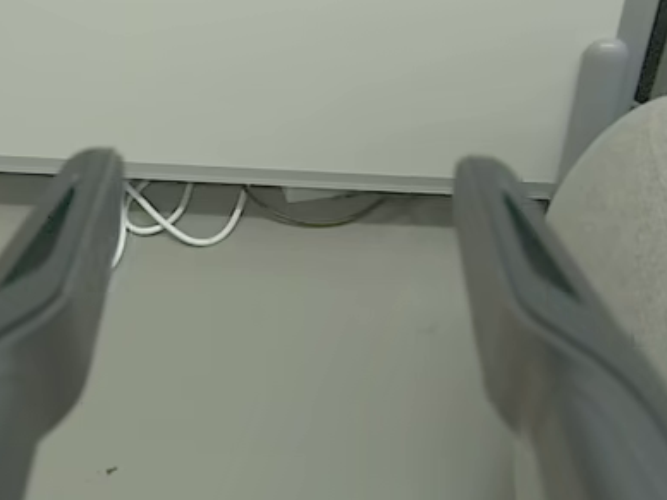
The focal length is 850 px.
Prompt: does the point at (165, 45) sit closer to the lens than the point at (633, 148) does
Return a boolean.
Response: false

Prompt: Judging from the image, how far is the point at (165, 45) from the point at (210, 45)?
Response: about 1.6 inches

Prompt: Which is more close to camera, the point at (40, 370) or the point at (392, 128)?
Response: the point at (40, 370)

